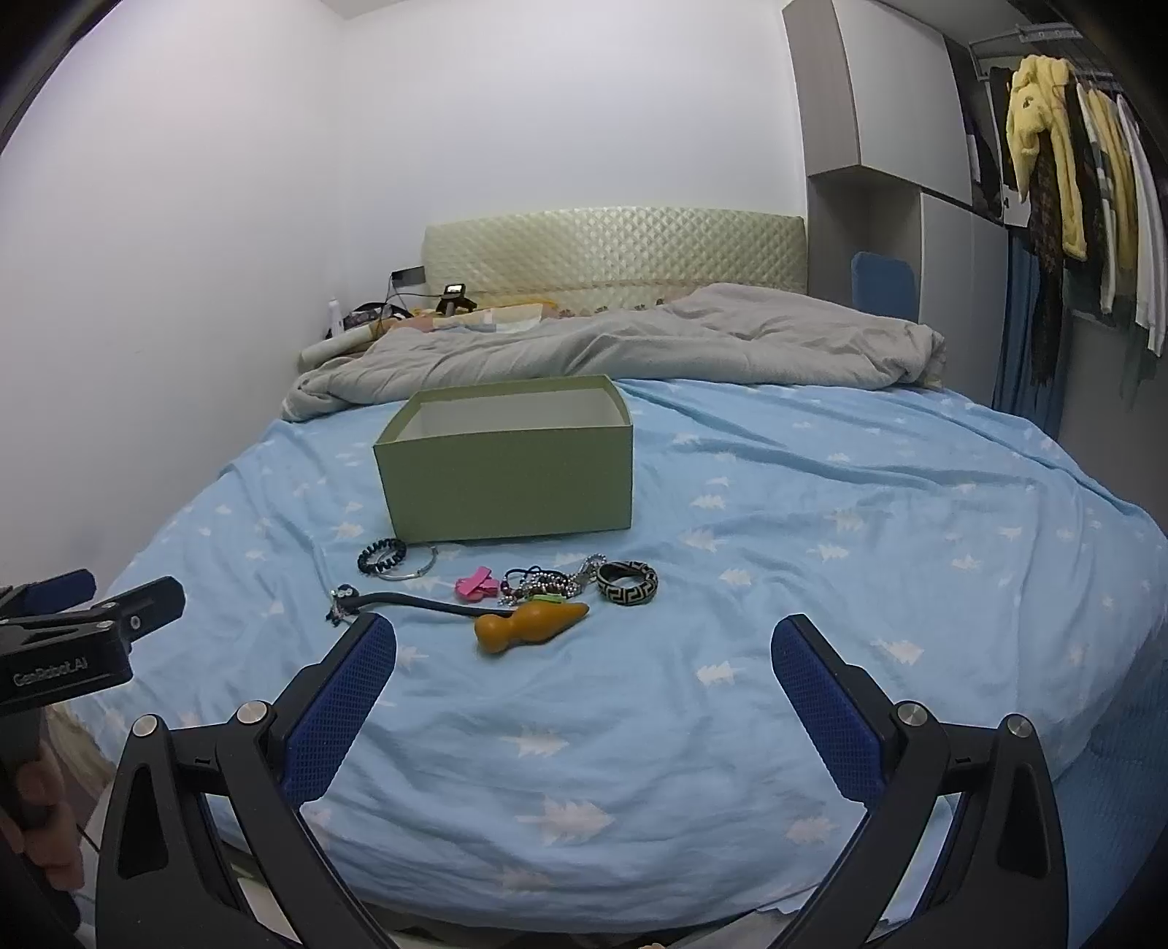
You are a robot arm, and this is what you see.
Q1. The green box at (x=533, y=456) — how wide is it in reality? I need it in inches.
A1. 9.1 in.

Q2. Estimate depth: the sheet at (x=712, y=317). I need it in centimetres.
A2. 122.3 cm.

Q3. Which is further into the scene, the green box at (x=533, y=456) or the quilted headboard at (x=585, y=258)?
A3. The quilted headboard.

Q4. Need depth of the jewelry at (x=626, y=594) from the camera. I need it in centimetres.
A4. 33.6 cm.

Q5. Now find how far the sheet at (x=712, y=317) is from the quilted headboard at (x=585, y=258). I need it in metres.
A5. 0.786 m.

